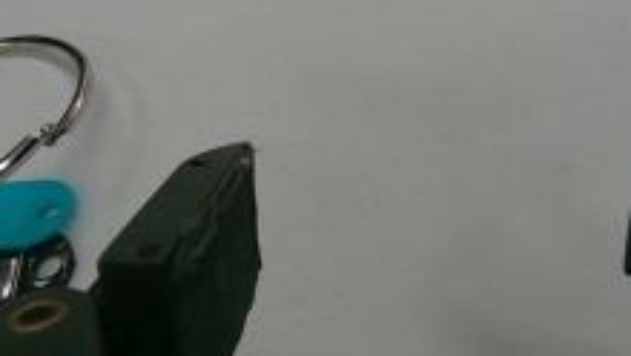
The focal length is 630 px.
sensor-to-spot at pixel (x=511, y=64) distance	0.173 m.
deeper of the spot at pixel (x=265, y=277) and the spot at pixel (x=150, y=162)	The spot at pixel (x=150, y=162).
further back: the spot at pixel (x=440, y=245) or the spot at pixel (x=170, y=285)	The spot at pixel (x=440, y=245).
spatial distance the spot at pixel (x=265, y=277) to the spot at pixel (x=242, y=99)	0.056 m.
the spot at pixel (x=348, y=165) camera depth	0.165 m.
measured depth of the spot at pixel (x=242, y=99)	0.183 m.
